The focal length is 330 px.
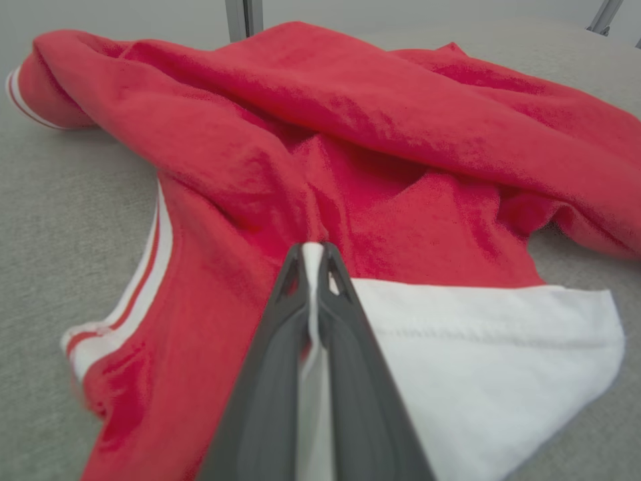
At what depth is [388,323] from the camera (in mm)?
105

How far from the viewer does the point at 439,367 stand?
99mm

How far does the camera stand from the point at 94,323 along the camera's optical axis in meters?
0.112

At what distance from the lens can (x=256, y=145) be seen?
0.379 feet

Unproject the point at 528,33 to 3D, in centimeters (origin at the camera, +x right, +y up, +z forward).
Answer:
(24.1, 23.9, 35.8)

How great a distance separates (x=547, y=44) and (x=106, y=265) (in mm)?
446

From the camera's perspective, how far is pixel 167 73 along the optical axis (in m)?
0.167

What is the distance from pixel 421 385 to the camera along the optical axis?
9.7 centimetres

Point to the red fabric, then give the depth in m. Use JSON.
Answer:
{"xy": [362, 168], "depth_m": 0.151}

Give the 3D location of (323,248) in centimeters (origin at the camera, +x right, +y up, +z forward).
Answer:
(0.1, -0.2, 9.4)

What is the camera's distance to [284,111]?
15.2cm

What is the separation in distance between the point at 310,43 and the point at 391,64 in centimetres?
5.0

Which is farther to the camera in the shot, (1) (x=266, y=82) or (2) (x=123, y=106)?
(1) (x=266, y=82)

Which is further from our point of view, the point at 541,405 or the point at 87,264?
the point at 87,264

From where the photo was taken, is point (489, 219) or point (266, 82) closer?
point (489, 219)

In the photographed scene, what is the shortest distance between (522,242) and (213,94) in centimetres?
16.0

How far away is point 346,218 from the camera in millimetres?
128

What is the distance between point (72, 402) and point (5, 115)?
21.7 centimetres
